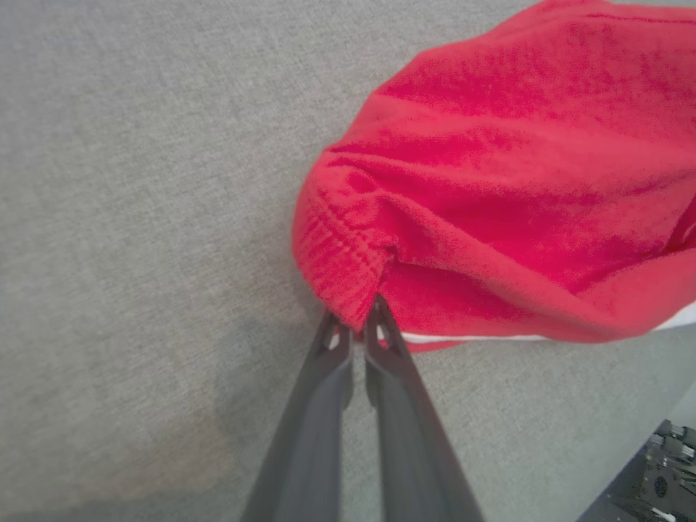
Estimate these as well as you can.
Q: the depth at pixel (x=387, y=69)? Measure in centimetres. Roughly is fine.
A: 16
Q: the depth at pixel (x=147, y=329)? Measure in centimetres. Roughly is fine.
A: 11
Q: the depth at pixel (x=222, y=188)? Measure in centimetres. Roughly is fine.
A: 13
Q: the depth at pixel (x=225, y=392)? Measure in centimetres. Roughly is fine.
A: 12
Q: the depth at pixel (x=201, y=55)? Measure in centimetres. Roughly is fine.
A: 14
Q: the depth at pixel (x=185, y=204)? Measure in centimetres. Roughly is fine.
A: 12
